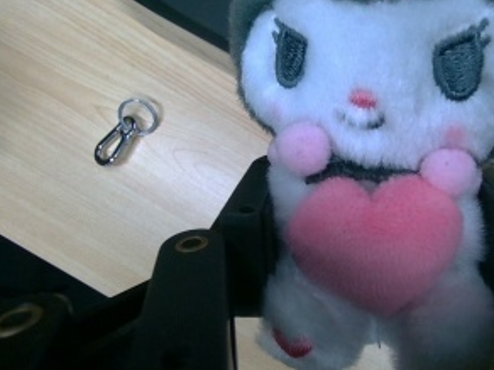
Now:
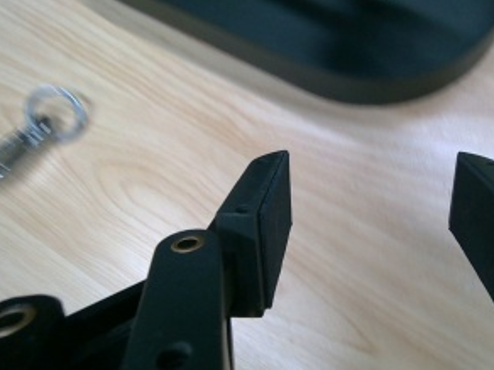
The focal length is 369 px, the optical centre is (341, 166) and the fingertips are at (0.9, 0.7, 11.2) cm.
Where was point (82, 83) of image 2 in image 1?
[149, 89]
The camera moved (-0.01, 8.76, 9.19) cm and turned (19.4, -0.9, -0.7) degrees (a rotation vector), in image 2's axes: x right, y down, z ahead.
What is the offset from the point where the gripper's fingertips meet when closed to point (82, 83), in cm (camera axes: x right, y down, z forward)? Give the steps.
In image 1: (149, 89)
Lens distortion: small
Corrected for the turn = (149, 89) rotated by (-19.4, 0.9, 0.7) degrees = (159, 213)
Disparity in y = 213 − 83 = 130 px
Pixels from centre = 213 − 166 = 47 px
Depth = (focal length × move down − pixels from centre × move ahead) / disparity = (369 × 8.76 − 47 × 9.19) / 130 = (3232.44 − 431.93) / 130 = 2800.51 / 130 = 21.5 cm
Right of the camera ≈ -15.3 cm
Down from the camera ≈ -4.9 cm
From the fingertips = (right, down, depth) − fingertips = (-15.3, -4.9, 21.5) − (0.9, 0.7, 11.2) = (-16.2, -5.6, 10.3) cm
Between the fingers? no
